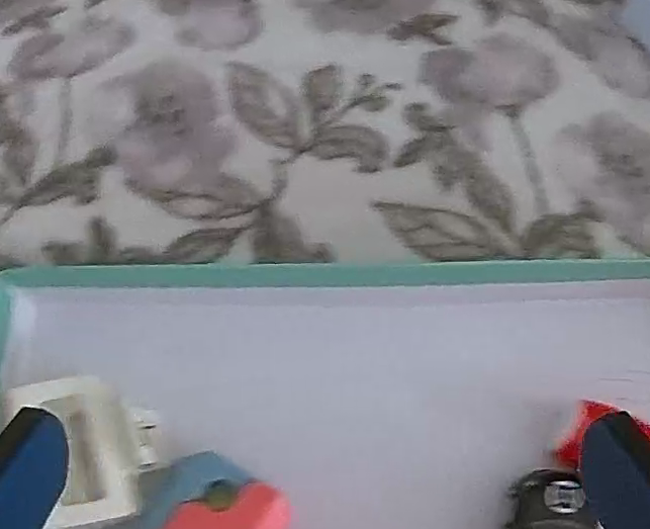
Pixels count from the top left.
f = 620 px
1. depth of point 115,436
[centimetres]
19.5cm.
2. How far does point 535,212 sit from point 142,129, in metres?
0.181m.
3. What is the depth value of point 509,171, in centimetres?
26.6cm.
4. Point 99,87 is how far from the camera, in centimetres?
28.6cm.
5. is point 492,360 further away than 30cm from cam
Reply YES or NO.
NO.
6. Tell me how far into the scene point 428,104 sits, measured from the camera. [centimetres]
27.9cm.
